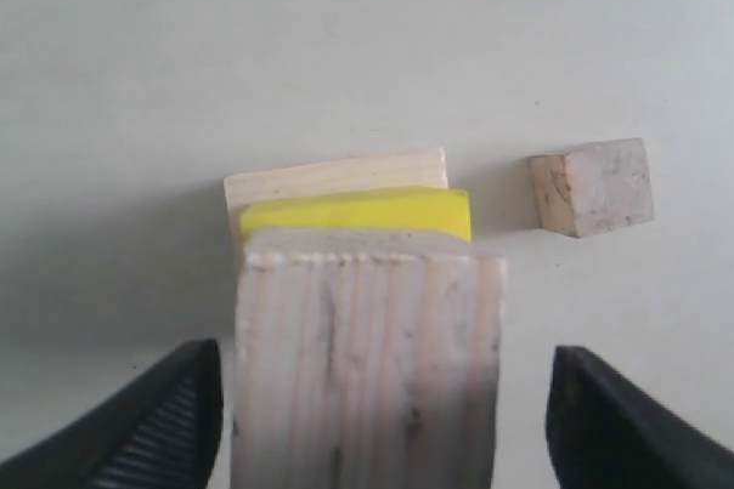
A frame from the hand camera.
Query: Suppose the smallest cube located at (592, 188) gets flicked horizontally so it crosses the whole picture before leaving. Does it go left or right?
Result: left
Query: Which answer, left or right, is the mistaken side of the gripper where the smallest cube located at (592, 188) sits in the camera view?
Result: left
Query: Pulled directly away from the camera, would the smallest cube located at (592, 188) lead the way ahead of the large block located at (317, 373)?
Result: yes
Query: Of the statements the smallest cube located at (592, 188) is nearer or the large block located at (317, 373) is nearer, regarding closeness to the lens, which one is an error?
Result: the smallest cube is nearer
